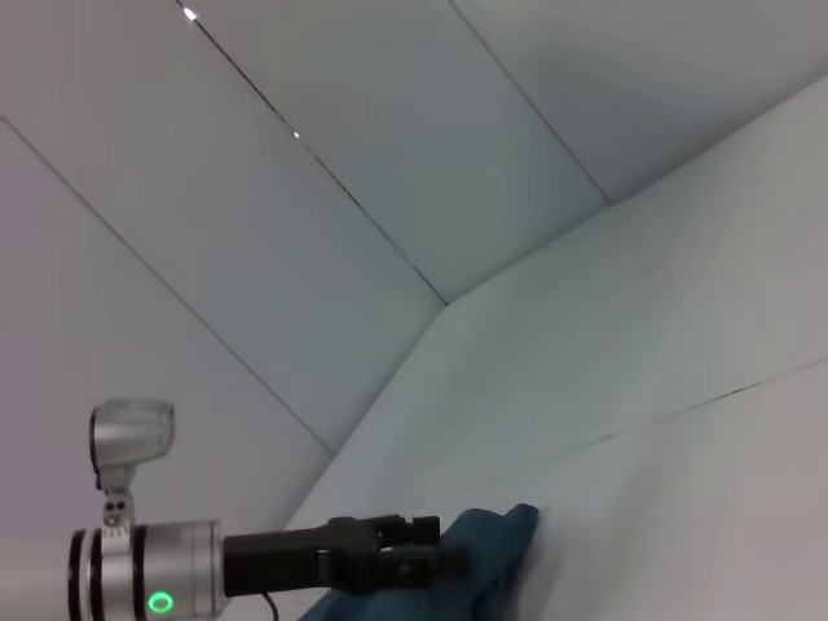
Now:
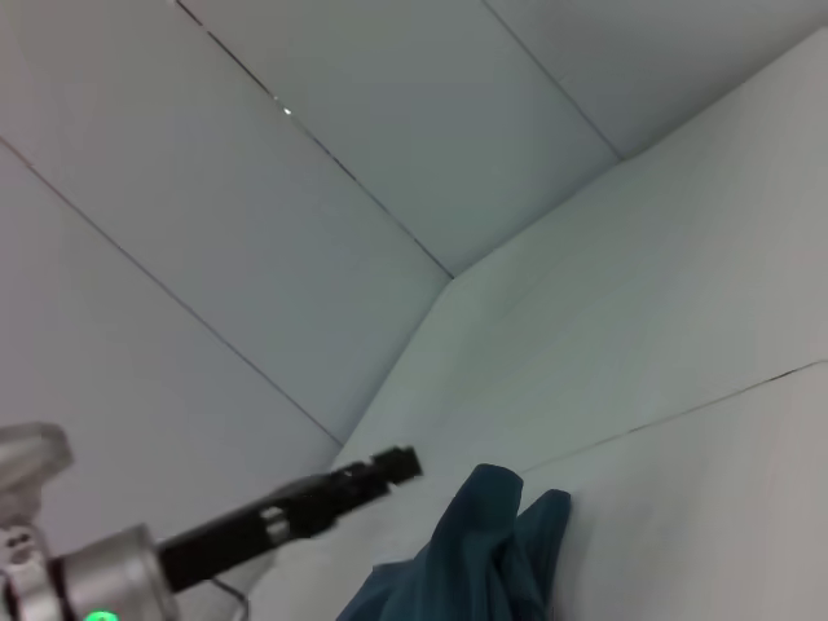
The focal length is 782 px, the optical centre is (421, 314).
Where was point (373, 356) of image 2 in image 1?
[368, 373]
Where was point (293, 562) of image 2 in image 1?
hidden
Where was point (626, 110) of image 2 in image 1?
[616, 157]
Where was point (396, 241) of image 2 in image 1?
[395, 266]
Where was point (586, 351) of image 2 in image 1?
[566, 373]
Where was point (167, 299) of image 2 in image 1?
[179, 308]
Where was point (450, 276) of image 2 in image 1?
[445, 302]
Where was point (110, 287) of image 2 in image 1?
[127, 293]
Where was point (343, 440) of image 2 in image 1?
[336, 449]
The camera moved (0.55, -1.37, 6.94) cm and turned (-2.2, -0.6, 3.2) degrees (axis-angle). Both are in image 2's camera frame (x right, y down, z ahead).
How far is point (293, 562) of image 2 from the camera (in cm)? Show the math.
Same point in image 1: hidden, so can't triangulate
Depth by eye: about 91.4 cm
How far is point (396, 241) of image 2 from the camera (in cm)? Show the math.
Same point in image 1: (395, 266)
Lens distortion: small
Corrected for the turn = (395, 266) rotated by (2.2, 0.6, -3.2) degrees = (400, 237)
Shift in x = 400 - 396 = 4 px, too small to triangulate
Depth by eye: about 132.2 cm
